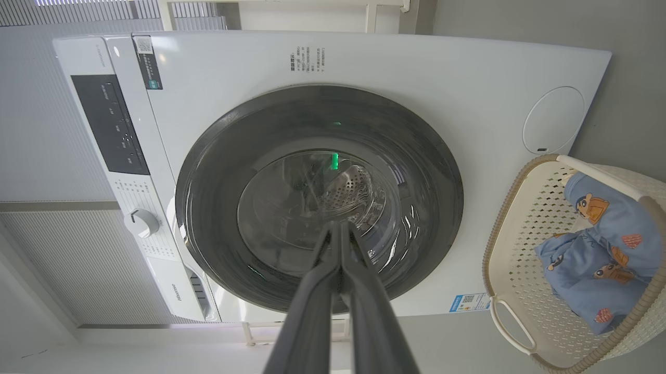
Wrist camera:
Prompt: Estimate the distance from the camera to the surface at 506,217. (in meters)
Response: around 0.442 m

Prompt: Is the separation between the surface at 560,121 and the camera under 0.3 m?
Response: nope

Prompt: I'd like the distance from the camera to the surface at 446,268. (in meters)
Response: around 0.536 m

Prompt: The surface at 410,181 or the surface at 549,14: which one is farther away from the camera?
Response: the surface at 549,14

